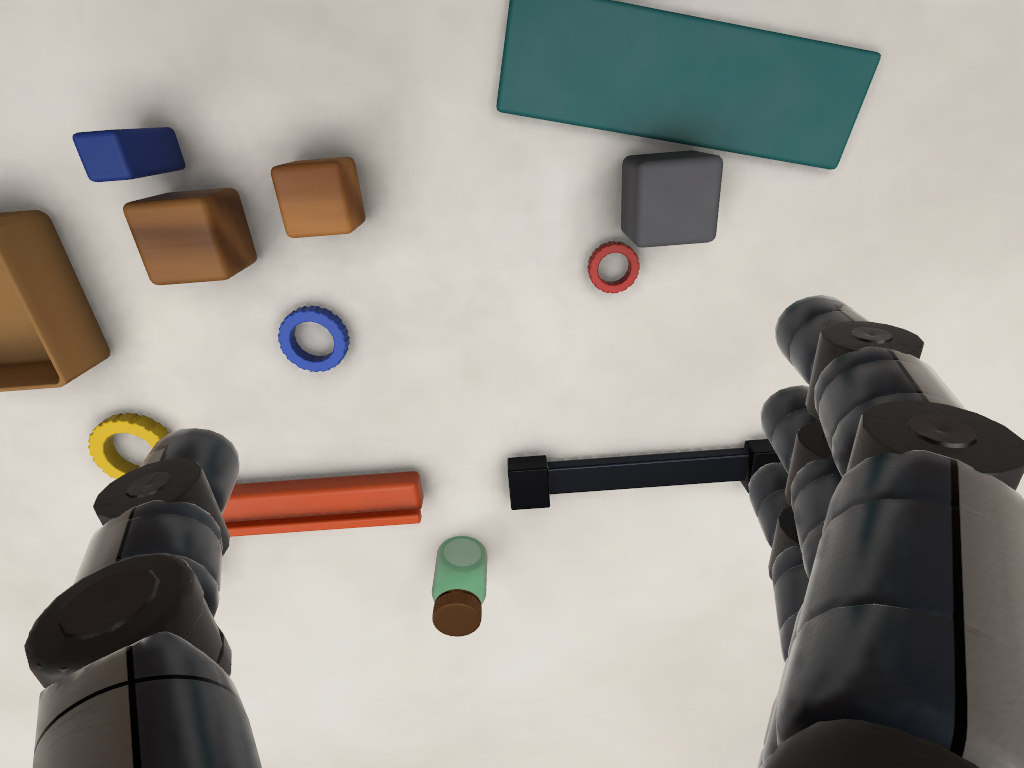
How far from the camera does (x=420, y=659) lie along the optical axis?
26.87 inches

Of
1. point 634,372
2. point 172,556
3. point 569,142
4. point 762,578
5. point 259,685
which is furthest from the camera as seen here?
point 259,685

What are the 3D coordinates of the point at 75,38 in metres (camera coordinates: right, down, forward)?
(-0.306, -0.242, 0.376)

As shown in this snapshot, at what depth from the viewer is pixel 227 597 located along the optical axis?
2.053ft

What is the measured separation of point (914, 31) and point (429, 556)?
2.058 ft

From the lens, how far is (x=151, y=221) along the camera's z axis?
0.38 metres

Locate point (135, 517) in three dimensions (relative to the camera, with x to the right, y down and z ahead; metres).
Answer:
(-0.070, 0.025, 0.100)

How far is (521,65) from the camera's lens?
0.38 meters

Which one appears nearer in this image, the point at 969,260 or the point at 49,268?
the point at 49,268

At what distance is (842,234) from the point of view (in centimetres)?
44.9

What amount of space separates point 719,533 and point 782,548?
0.52 meters

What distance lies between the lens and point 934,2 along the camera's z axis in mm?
377

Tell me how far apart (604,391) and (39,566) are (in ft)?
2.14

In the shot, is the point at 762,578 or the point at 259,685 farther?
the point at 259,685

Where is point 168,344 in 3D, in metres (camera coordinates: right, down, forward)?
(-0.308, -0.035, 0.481)

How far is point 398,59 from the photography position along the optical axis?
38.5 centimetres

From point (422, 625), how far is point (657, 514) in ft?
1.04

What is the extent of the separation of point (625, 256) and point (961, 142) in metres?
0.27

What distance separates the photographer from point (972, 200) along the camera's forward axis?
0.44 m

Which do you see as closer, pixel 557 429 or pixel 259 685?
pixel 557 429

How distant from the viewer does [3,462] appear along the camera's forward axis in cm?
53.4

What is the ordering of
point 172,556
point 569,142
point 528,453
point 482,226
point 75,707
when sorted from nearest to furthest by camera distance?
point 75,707 → point 172,556 → point 569,142 → point 482,226 → point 528,453

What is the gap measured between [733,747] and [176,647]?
944 millimetres
